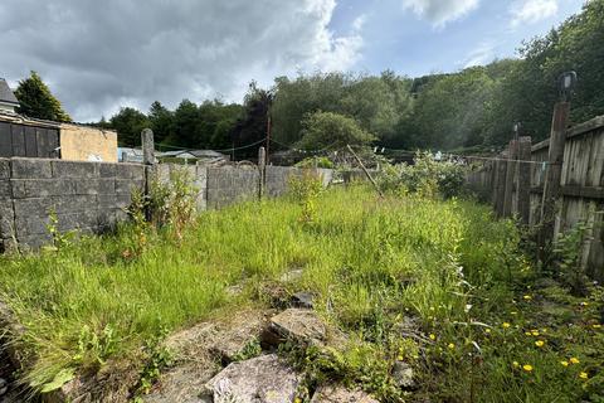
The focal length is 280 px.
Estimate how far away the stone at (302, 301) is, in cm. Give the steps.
Edge pixels: (292, 300), (313, 300)
Physical size ≈ 16.2 cm
Size in the image = 313 − 292 = 21 px
Depth = focal length × physical size ÷ size in the image = 280 × 16.2 ÷ 21 = 216.0 cm
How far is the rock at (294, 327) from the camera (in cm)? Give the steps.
Edge pixels: (270, 318), (326, 332)
Physical size ≈ 35.9 cm
Size in the image = √((326 − 270)² + (332 − 318)²) = 58 px
Depth = focal length × physical size ÷ size in the image = 280 × 35.9 ÷ 58 = 173.3 cm
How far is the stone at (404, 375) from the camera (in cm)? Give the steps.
Edge pixels: (402, 361), (402, 387)
Physical size ≈ 13.6 cm
Size in the image = 387 − 361 = 26 px
Depth = focal length × physical size ÷ size in the image = 280 × 13.6 ÷ 26 = 146.5 cm
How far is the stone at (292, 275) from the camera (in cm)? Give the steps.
Edge pixels: (279, 279), (303, 271)
Physical size ≈ 23.3 cm
Size in the image = √((303 − 279)² + (279 − 271)²) = 25 px
Depth = focal length × physical size ÷ size in the image = 280 × 23.3 ÷ 25 = 261.0 cm
